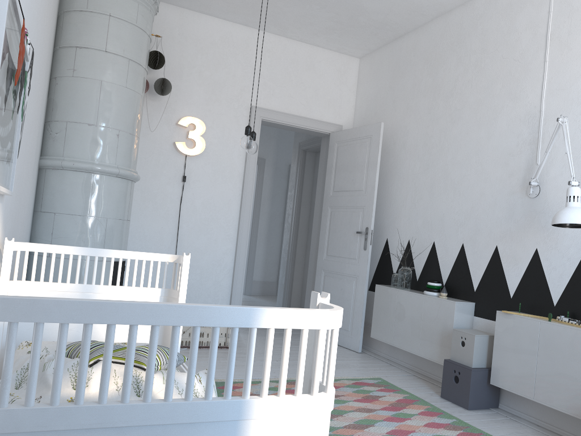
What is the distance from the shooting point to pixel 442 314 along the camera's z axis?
11.7 feet

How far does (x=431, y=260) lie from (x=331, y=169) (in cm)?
155

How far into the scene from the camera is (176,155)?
4572 mm

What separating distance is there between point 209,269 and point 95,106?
1.78 meters

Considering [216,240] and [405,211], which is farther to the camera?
[216,240]

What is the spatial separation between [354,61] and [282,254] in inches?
103

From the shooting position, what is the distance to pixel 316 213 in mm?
5297

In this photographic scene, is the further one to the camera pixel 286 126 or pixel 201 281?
pixel 286 126

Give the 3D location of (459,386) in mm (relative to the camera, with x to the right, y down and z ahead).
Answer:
(1070, 1037, 3178)

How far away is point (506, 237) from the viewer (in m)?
3.34

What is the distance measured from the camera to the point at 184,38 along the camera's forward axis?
4.59 metres

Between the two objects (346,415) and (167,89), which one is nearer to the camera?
(346,415)

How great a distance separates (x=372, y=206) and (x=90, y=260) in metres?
2.37

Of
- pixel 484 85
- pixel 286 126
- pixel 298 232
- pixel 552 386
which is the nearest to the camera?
pixel 552 386

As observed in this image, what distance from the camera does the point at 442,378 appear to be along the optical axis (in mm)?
3321

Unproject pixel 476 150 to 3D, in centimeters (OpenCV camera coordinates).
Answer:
(136, -52, 367)

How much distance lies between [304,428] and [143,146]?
13.0ft

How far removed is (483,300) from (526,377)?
0.68 m

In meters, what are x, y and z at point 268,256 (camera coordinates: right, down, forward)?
(-0.36, 0.55, 8.17)

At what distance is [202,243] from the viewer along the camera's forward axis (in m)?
4.68

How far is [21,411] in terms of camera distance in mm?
664

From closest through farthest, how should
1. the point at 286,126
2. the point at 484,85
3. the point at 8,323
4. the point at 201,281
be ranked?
1. the point at 8,323
2. the point at 484,85
3. the point at 201,281
4. the point at 286,126

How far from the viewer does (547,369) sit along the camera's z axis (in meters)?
2.77
